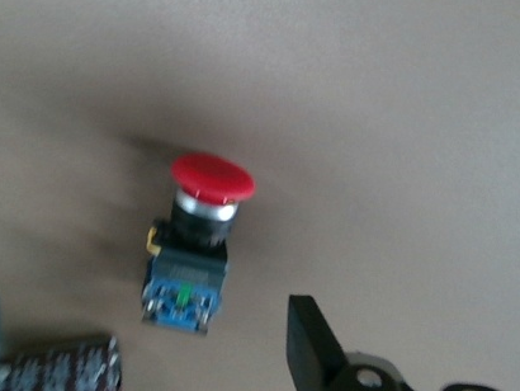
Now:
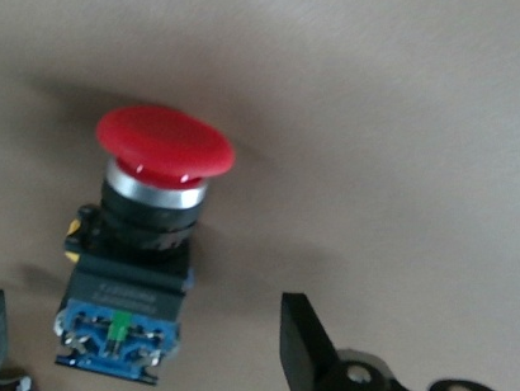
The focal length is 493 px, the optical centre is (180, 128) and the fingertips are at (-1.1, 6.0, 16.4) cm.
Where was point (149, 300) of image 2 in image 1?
[203, 277]
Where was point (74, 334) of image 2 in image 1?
[154, 301]
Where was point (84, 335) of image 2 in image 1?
[160, 301]
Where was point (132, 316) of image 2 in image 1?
[192, 288]
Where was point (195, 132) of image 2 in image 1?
[232, 171]
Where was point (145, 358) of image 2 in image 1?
[198, 317]
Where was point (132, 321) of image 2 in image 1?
[192, 292]
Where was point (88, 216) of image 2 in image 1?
[162, 226]
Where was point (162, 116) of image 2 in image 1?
[211, 159]
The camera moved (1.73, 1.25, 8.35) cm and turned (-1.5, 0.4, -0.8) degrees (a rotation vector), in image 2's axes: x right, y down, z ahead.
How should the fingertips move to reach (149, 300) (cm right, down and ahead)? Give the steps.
Same point in image 1: (203, 277)
Lens distortion: small
Without the rotation = (203, 277) rotated by (1.5, -0.4, 0.8) degrees = (197, 263)
Disparity in x = 197 − 149 = 48 px
Pixels from centre = 197 − 180 = 17 px
Depth = (focal length × move right − pixels from centre × move ahead) ÷ disparity = (493 × 1.73 − 17 × 8.35) ÷ 48 = (852.89 − 141.95) ÷ 48 = 710.94 ÷ 48 = 14.8 cm
Right of the camera = (x − centre x) × depth ÷ focal length = (149 − 180) × 14.8 ÷ 493 = -0.9 cm
Down from the camera = (y − centre y) × depth ÷ focal length = (300 − 128) × 14.8 ÷ 493 = 5.2 cm
Offset = (right, down, depth) − fingertips = (-0.9, 5.2, 14.8) − (-1.1, 6.0, 16.4) = (0.2, -0.8, -1.6) cm
Between the fingers? yes
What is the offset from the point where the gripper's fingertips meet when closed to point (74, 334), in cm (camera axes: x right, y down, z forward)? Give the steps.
Same point in image 1: (154, 301)
Lens distortion: small
Without the rotation = (154, 301) rotated by (1.5, -0.4, 0.8) degrees = (148, 286)
Disparity in x = 148 − 74 = 74 px
Pixels from centre = 148 − 180 = -32 px
Depth = (focal length × move right − pixels from centre × move ahead) ÷ disparity = (493 × 1.73 − (-32) × 8.35) ÷ 74 = (852.89 − (-267.2)) ÷ 74 = 1120.09 ÷ 74 = 15.1 cm
Right of the camera = (x − centre x) × depth ÷ focal length = (74 − 180) × 15.1 ÷ 493 = -3.2 cm
Down from the camera = (y − centre y) × depth ÷ focal length = (334 − 128) × 15.1 ÷ 493 = 6.3 cm
Offset = (right, down, depth) − fingertips = (-3.2, 6.3, 15.1) − (-1.1, 6.0, 16.4) = (-2.1, 0.3, -1.3) cm
Between the fingers? maybe
